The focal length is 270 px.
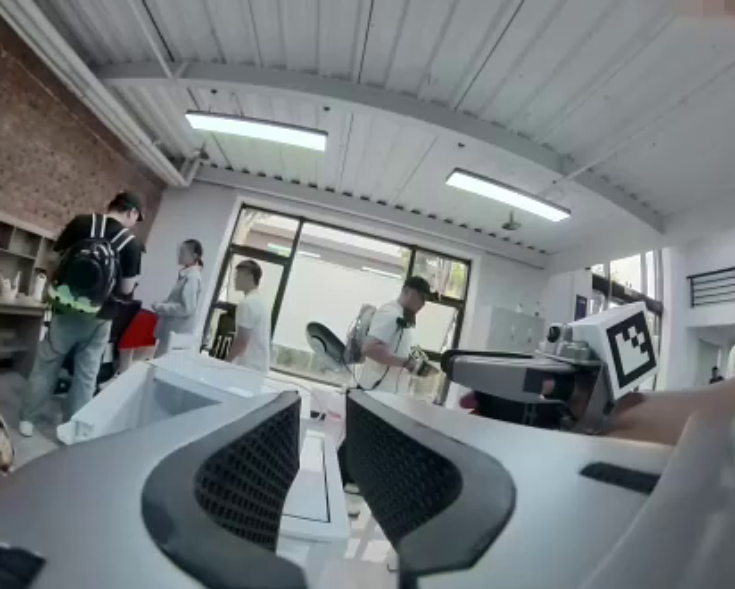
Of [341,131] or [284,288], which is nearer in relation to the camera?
[341,131]

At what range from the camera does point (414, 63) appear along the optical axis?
1.40 metres

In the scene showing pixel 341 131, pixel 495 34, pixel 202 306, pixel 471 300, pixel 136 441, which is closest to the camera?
pixel 136 441

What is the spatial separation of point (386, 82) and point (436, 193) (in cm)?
164.4

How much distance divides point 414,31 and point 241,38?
3.895 feet

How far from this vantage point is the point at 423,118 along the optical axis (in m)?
1.70

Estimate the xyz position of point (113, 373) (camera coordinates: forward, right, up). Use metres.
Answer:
(1.594, -2.011, -0.724)

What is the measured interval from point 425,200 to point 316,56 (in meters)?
2.21

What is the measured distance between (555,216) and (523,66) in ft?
4.77

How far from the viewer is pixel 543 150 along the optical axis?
189.7 cm

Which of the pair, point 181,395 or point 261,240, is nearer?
point 181,395

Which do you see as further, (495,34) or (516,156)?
(516,156)

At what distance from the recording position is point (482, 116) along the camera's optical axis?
5.807 feet

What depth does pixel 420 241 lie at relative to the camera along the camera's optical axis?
3.90 m

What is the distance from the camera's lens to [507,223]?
8.653 feet

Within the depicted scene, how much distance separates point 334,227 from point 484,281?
237.9 centimetres

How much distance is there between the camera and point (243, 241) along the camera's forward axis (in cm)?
361.5

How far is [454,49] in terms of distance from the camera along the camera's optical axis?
1244 millimetres

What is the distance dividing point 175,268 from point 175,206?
3.173ft

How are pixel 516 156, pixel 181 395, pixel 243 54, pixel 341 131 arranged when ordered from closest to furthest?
pixel 181 395, pixel 243 54, pixel 516 156, pixel 341 131

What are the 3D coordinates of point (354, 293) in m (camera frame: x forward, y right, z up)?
(3.862, -0.189, 0.009)

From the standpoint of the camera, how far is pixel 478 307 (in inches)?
154.30

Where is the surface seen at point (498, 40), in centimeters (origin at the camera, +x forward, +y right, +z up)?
(111.6, 83.5, 143.3)
